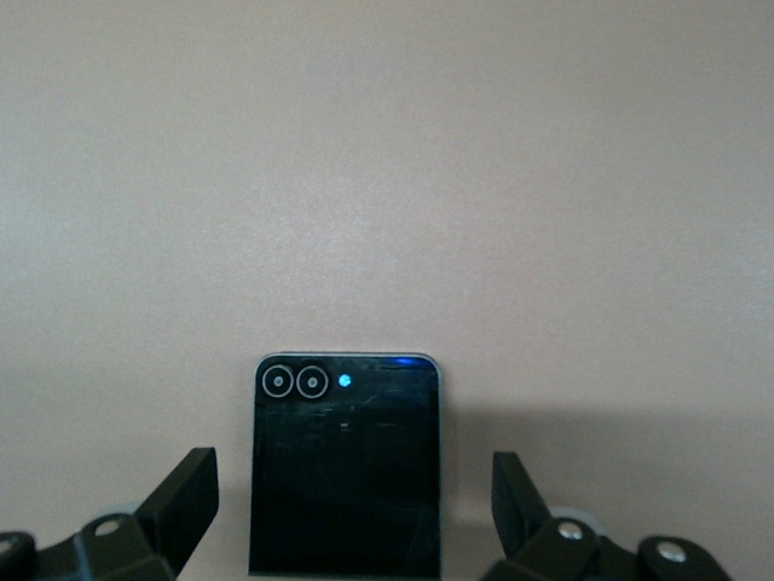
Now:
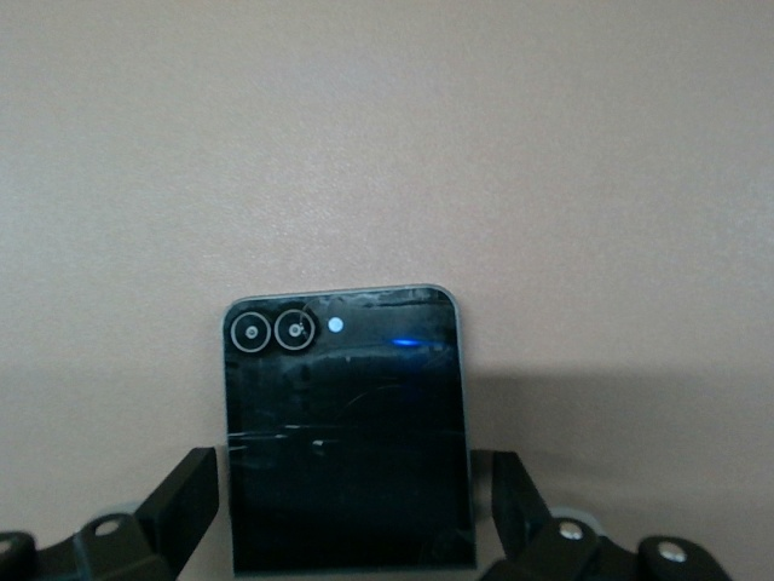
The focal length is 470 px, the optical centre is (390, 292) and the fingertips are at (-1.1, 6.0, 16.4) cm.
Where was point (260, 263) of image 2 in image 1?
[287, 322]
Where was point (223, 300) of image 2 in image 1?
[254, 349]
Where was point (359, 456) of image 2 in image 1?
[355, 485]
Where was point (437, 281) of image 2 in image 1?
[426, 349]
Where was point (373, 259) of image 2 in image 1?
[377, 327]
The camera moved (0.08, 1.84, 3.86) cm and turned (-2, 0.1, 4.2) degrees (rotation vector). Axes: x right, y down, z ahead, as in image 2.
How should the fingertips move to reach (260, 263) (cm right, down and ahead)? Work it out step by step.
Same point in image 1: (287, 322)
Lens distortion: small
With the camera's turn undone = (287, 322) rotated by (2, -0.1, -4.2) degrees = (288, 313)
Disparity in y = 313 − 263 = 50 px
Pixels from centre = 313 − 292 = 21 px
Depth = (focal length × move down − pixels from centre × move ahead) ÷ disparity = (470 × 1.84 − 21 × 3.86) ÷ 50 = (864.8 − 81.06) ÷ 50 = 783.74 ÷ 50 = 15.7 cm
Right of the camera = (x − centre x) × depth ÷ focal length = (260 − 390) × 15.7 ÷ 470 = -4.3 cm
Down from the camera = (y − centre y) × depth ÷ focal length = (263 − 292) × 15.7 ÷ 470 = -1.0 cm
Offset = (right, down, depth) − fingertips = (-4.3, -1.0, 15.7) − (-1.1, 6.0, 16.4) = (-3.2, -7.0, -0.7) cm
Between the fingers? no
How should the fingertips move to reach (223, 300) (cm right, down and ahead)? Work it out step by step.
Same point in image 1: (254, 349)
Lens distortion: small
With the camera's turn undone = (254, 349) rotated by (2, -0.1, -4.2) degrees = (258, 342)
Disparity in y = 342 − 300 = 42 px
Pixels from centre = 342 − 292 = 50 px
Depth = (focal length × move down − pixels from centre × move ahead) ÷ disparity = (470 × 1.84 − 50 × 3.86) ÷ 42 = (864.8 − 193) ÷ 42 = 671.8 ÷ 42 = 16.0 cm
Right of the camera = (x − centre x) × depth ÷ focal length = (223 − 390) × 16.0 ÷ 470 = -5.7 cm
Down from the camera = (y − centre y) × depth ÷ focal length = (300 − 292) × 16.0 ÷ 470 = 0.3 cm
Offset = (right, down, depth) − fingertips = (-5.7, 0.3, 16.0) − (-1.1, 6.0, 16.4) = (-4.6, -5.7, -0.4) cm
Between the fingers? no
